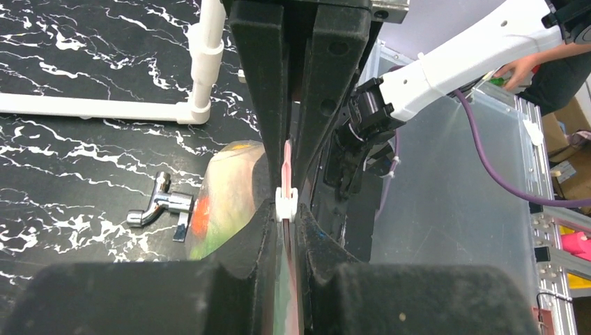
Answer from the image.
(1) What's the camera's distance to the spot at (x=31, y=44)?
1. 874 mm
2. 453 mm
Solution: 2
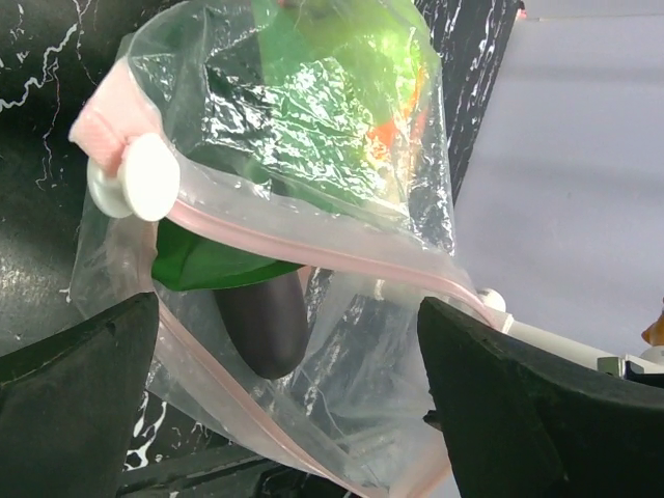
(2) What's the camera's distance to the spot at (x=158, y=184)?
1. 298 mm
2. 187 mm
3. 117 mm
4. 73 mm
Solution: 3
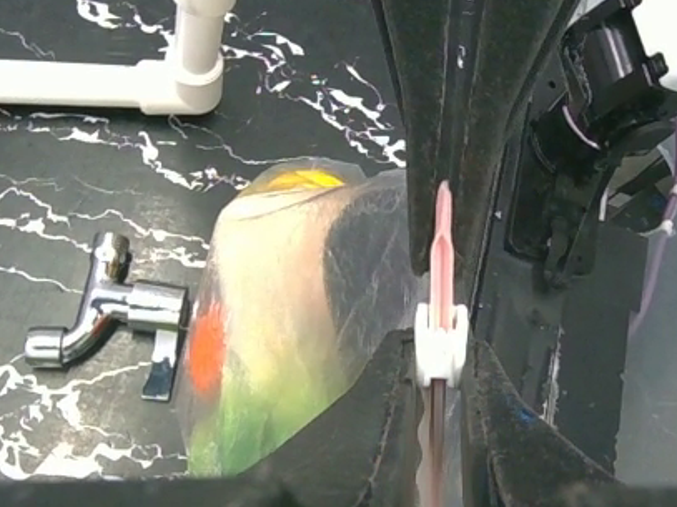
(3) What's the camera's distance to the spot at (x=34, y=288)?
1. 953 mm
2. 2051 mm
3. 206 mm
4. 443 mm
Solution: 4
